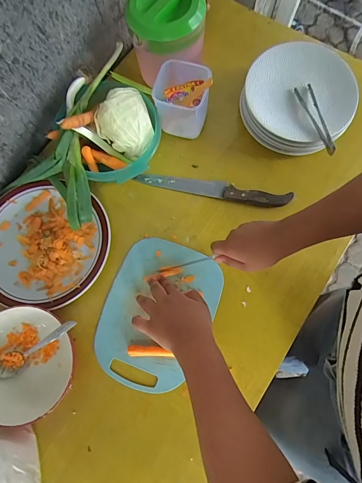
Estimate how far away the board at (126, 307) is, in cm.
54.4
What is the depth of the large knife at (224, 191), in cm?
59.1
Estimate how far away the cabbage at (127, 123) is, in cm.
55.5
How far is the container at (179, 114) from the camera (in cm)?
58.6
